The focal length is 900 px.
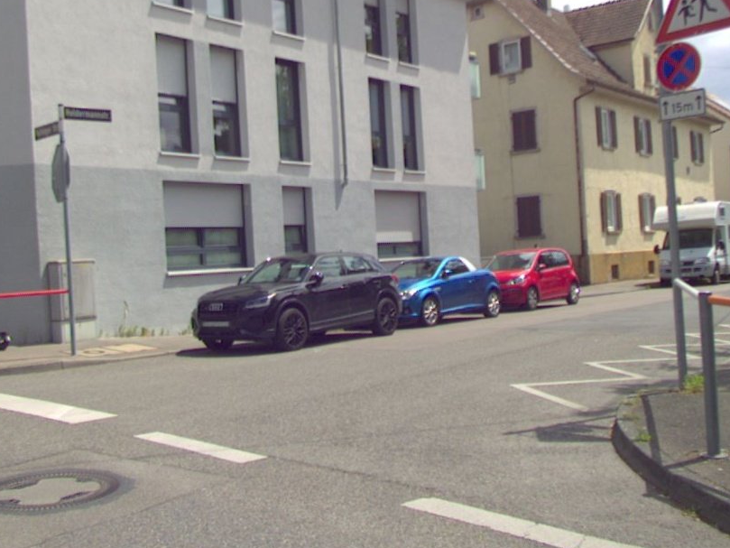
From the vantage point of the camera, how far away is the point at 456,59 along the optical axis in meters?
26.6

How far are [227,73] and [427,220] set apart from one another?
7.98 meters

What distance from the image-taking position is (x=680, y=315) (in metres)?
18.1

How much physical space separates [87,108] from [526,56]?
74.6 feet

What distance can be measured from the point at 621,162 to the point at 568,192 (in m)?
4.20

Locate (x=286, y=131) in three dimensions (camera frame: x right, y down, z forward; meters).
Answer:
(-1.84, -3.23, 20.81)

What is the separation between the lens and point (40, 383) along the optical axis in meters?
11.6

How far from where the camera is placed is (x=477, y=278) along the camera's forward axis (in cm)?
1924

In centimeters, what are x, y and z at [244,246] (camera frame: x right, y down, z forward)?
(-258, -57, 1909)

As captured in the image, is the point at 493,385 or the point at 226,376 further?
the point at 226,376

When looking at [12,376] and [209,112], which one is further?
[209,112]

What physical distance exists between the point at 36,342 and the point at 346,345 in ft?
17.0

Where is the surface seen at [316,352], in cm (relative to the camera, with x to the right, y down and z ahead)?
(-76, 116, 1388)

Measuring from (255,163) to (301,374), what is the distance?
903 centimetres

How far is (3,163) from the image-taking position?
14.6 meters

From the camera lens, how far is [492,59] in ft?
117

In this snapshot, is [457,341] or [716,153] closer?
[457,341]

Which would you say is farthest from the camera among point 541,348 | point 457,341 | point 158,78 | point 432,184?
point 432,184

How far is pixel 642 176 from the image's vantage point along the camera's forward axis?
39021 millimetres

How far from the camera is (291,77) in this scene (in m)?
20.7

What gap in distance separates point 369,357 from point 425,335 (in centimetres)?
343

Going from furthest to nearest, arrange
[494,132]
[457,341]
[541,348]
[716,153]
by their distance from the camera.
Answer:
[716,153] > [494,132] > [457,341] > [541,348]

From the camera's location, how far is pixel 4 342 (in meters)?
13.8
